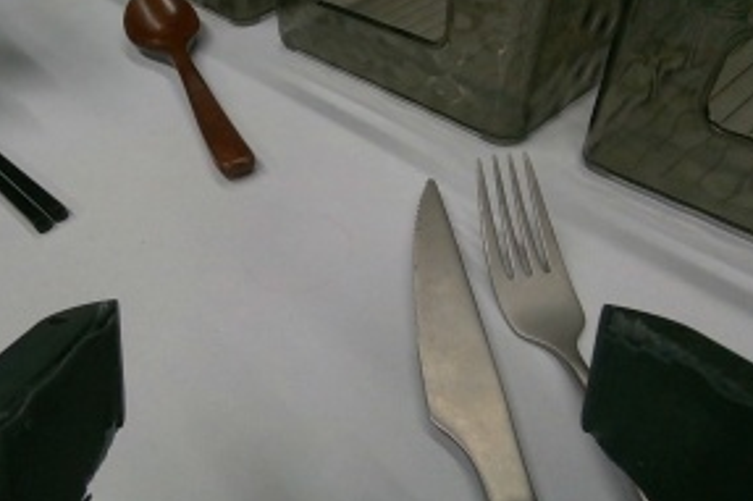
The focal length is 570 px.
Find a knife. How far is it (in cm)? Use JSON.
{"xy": [468, 407], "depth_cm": 15.6}
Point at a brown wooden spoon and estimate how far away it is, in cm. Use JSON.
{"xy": [158, 17], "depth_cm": 30.6}
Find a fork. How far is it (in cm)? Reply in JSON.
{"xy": [539, 297], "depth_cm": 18.1}
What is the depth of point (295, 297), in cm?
18.5
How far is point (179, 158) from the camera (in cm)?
24.6
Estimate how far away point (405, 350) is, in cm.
17.0
